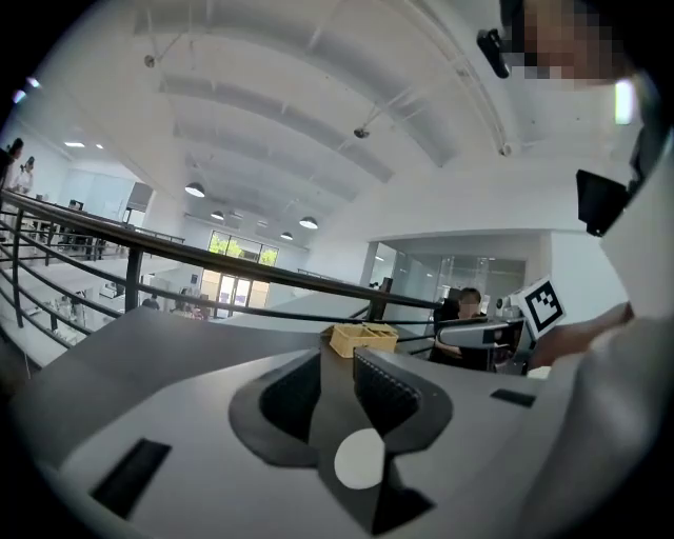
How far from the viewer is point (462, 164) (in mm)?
2019

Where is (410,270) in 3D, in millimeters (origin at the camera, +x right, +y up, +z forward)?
(2416, 22, 5007)

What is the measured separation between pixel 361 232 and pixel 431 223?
2036mm

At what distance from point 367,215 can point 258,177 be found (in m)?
3.61

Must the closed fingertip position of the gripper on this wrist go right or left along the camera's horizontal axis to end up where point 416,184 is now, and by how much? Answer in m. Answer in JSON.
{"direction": "right", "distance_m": 1.635}

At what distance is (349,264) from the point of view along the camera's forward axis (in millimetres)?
4725

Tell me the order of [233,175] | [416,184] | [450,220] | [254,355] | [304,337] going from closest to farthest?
[254,355] → [304,337] → [450,220] → [416,184] → [233,175]

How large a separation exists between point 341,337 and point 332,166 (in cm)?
430.6

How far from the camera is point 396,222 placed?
3238 millimetres

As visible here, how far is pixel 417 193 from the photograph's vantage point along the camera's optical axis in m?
2.83

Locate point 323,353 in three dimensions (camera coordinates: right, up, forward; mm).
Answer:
(-54, -325, 580)

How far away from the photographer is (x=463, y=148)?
1904 mm

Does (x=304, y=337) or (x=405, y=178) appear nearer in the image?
(x=304, y=337)

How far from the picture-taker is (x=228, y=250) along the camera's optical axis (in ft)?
18.24

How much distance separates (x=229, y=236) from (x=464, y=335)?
7135 mm

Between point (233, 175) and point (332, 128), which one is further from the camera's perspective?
point (233, 175)

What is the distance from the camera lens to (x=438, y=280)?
161.65 inches

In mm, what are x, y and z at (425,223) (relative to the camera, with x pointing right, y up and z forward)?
(1606, 857, 2606)

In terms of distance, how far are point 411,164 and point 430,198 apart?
3.395 feet

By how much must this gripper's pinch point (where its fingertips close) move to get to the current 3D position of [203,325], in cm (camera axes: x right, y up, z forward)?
(-51.9, -15.8, 37.1)

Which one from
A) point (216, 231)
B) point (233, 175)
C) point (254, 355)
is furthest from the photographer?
point (216, 231)

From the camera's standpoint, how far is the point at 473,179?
1.88m

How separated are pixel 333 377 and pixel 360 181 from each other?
463.7 centimetres

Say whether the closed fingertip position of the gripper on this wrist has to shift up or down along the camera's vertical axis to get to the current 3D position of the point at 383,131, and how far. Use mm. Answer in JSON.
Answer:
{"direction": "up", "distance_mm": 2606}

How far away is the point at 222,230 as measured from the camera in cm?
543.3

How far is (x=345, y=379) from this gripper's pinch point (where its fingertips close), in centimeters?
43.3
